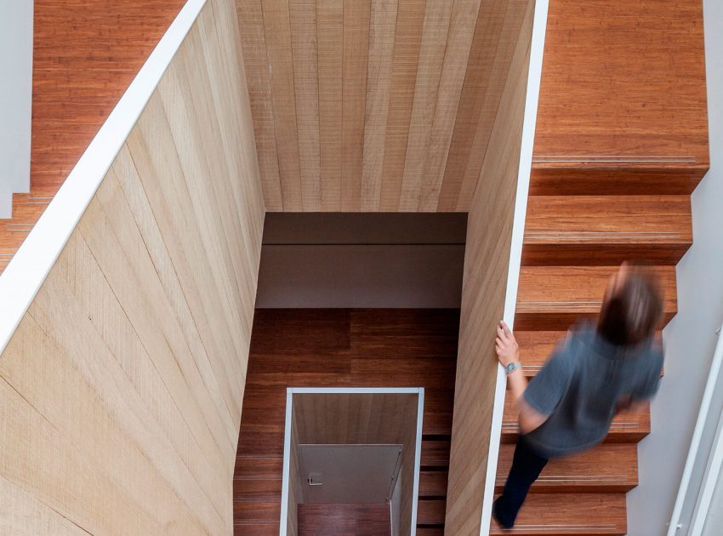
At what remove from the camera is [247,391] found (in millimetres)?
5418

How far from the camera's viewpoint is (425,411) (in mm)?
5371

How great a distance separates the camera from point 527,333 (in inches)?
121

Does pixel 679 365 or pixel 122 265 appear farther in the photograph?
pixel 679 365

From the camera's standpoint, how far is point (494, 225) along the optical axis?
315cm

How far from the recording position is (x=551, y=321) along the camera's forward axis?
2977 millimetres

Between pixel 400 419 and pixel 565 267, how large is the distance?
3.06 meters

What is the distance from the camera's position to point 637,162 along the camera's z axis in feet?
9.78

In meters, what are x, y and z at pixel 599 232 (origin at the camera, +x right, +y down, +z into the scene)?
(1.05, -0.16, 3.00)

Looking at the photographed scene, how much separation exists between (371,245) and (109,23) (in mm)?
2946

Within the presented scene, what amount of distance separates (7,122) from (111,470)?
5.36 ft

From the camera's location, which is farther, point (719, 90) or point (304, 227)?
point (304, 227)

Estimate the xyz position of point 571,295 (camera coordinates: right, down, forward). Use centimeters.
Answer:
(92, 12, 298)

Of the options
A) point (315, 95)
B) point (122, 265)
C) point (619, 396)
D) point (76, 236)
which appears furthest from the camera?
point (315, 95)

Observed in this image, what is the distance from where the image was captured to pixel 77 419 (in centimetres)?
128

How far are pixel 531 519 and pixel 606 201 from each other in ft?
4.87

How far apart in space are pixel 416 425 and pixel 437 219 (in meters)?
1.64

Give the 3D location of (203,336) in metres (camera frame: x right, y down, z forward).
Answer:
(-0.56, 0.24, 2.40)

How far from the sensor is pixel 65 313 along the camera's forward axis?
1220 millimetres

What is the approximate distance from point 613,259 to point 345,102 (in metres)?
1.50

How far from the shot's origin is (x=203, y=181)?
7.63ft

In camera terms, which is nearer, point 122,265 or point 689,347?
point 122,265

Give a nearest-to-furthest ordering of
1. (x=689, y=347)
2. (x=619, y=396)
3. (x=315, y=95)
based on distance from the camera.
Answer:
1. (x=619, y=396)
2. (x=689, y=347)
3. (x=315, y=95)
